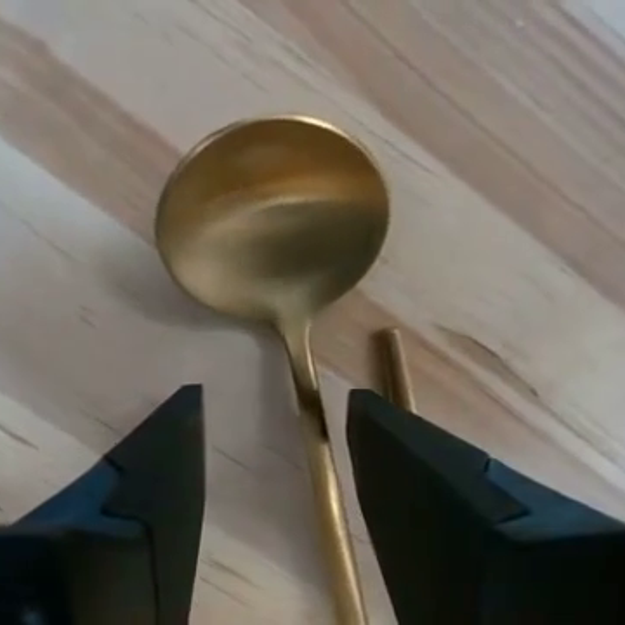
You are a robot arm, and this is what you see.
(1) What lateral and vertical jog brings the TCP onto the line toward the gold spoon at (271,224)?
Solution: That's 5 millimeters to the left and 36 millimeters up.
